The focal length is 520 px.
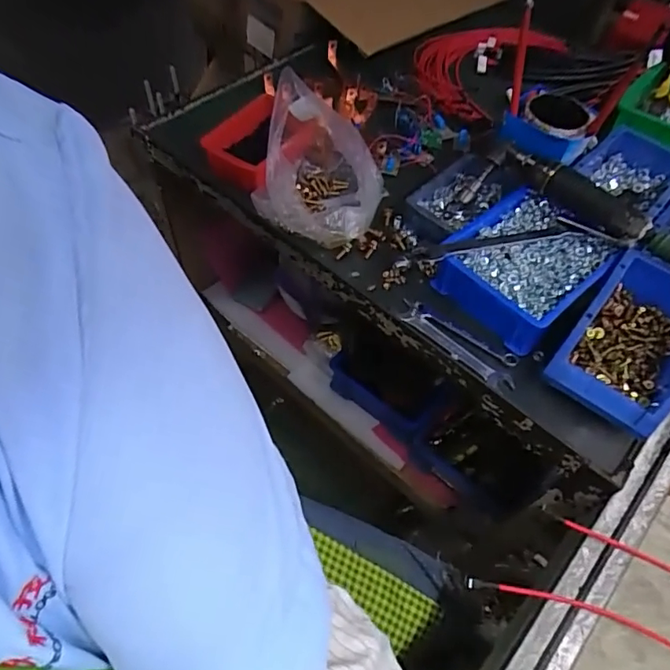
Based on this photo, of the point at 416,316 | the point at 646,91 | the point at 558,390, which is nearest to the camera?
the point at 558,390

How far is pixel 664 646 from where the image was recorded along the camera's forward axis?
0.432 meters

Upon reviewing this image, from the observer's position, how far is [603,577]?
1.523 ft

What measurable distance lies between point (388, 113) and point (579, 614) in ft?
2.270

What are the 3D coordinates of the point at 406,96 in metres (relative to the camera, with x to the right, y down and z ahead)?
(0.107, -0.356, 0.774)

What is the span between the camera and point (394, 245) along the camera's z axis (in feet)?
2.138

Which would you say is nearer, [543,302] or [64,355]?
[64,355]

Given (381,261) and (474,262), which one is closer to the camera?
(474,262)

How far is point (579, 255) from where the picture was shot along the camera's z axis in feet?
1.979

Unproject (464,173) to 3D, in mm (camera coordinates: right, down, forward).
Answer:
(170, -212, 681)

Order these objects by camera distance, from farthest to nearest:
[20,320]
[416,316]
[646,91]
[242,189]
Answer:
[646,91] > [242,189] > [416,316] > [20,320]

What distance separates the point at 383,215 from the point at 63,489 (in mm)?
574

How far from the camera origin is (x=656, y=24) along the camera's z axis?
1.476m

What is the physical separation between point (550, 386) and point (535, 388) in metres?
0.015

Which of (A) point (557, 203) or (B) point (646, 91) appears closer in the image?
(A) point (557, 203)

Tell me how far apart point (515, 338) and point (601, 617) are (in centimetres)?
26.7

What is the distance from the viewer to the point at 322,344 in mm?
971

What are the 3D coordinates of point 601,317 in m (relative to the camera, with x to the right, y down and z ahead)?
(0.296, -0.020, 0.574)

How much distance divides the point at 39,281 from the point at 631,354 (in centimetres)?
57.9

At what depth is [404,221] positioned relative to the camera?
2.126 ft

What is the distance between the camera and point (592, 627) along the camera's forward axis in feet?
1.447

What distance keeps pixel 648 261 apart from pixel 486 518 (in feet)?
1.601

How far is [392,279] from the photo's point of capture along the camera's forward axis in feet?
2.054
